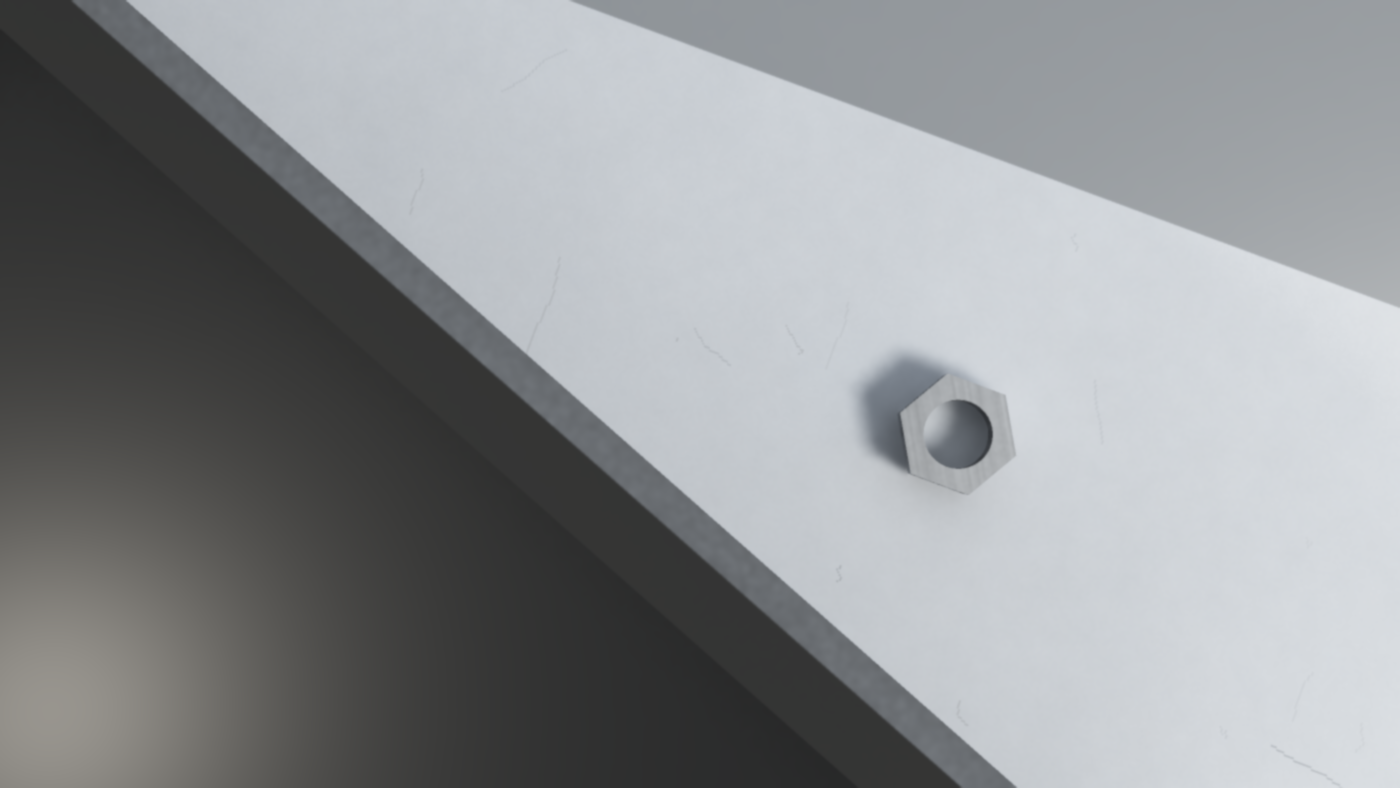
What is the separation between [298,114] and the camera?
18.00 inches

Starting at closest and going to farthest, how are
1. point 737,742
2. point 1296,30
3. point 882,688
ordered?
point 882,688 < point 737,742 < point 1296,30

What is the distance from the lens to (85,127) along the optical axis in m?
0.455

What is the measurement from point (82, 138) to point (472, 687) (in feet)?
0.337

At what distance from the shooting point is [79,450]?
17.85 inches

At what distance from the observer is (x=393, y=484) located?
1.486 ft

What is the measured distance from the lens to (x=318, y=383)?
453 mm

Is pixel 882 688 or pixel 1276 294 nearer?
pixel 882 688

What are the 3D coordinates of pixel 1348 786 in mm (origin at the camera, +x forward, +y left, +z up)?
(453, -99, -60)

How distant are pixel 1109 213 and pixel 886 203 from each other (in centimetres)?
3.4

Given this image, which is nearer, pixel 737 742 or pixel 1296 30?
pixel 737 742

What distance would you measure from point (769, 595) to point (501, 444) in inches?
2.58

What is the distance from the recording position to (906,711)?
0.359 meters

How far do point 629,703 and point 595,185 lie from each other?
0.260ft

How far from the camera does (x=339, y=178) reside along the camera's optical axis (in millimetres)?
457

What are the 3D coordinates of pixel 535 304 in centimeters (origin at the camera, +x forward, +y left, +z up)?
(45.6, 2.5, 1.4)

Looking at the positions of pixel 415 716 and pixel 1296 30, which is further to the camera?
pixel 1296 30

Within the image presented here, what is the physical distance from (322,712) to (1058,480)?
11.7 centimetres

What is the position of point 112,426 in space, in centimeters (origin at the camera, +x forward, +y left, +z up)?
(45.4, 8.9, -0.5)

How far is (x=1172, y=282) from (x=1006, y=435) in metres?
0.036

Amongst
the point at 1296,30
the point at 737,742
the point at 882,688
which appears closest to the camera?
the point at 882,688

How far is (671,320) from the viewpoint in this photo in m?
0.456

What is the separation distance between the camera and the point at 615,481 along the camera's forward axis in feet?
0.937
